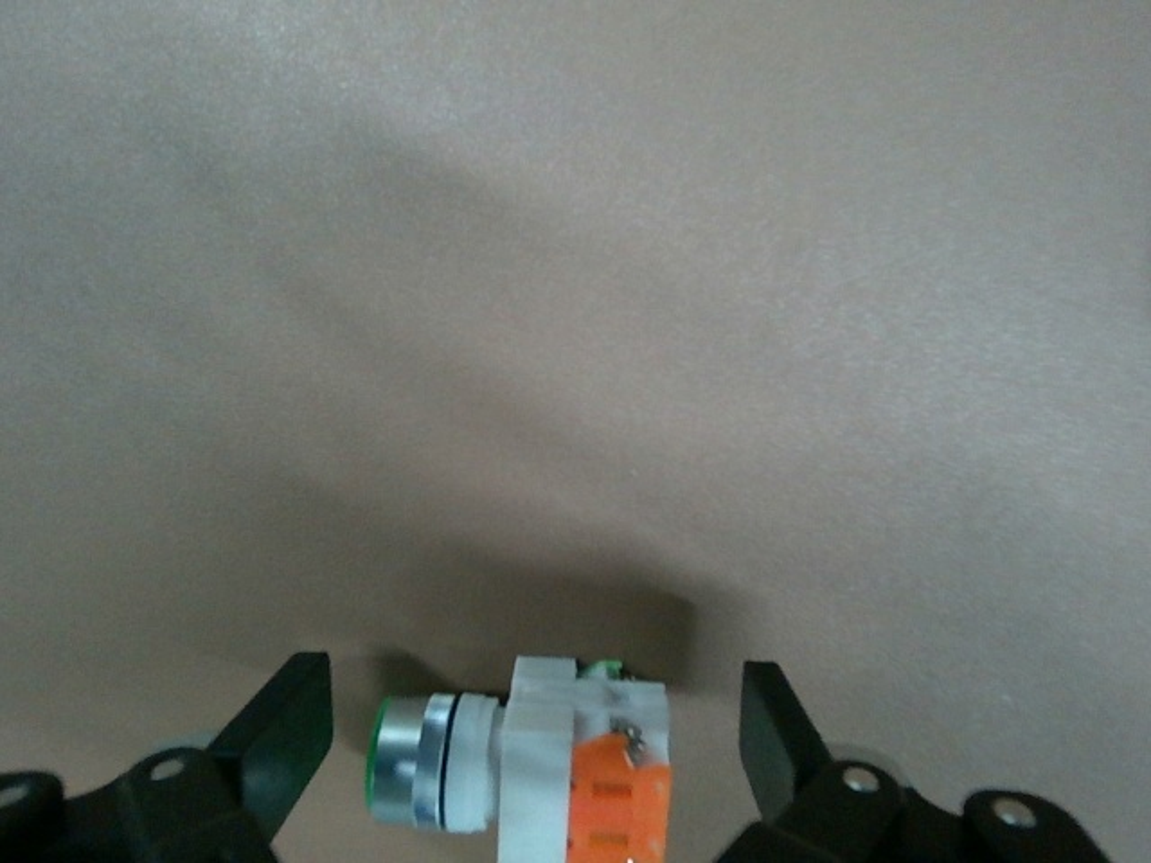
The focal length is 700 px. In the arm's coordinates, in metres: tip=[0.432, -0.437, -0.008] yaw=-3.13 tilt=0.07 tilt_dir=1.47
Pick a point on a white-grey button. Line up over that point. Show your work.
White-grey button: at (540, 766)
Going straight down, the gripper lands at: (537, 702)
Offset right in the image ≈ 0.003 m
Offset up in the image ≈ 0.005 m, after correcting for the viewing angle (in raw pixels, the point is below the landing spot)
Image right, in the arm's axes = (cos(yaw), sin(yaw)) = (cos(-3.13), sin(-3.13)) = (-1.000, -0.012)
Image up, in the arm's axes = (-sin(yaw), cos(yaw)) = (0.012, -1.000)
Move = offset right × image right + offset up × image up = 0.003 × (-1.000, -0.012) + 0.005 × (0.012, -1.000) = (-0.003, -0.005) m
Goal = tip + move = (0.432, -0.437) + (-0.003, -0.005) = (0.429, -0.442) m
Distance to move = √((-0.003)² + (-0.005)²) = 0.006 m
Lined up to begin with (within 0.02 m)? 0.006 < 0.02, so yes
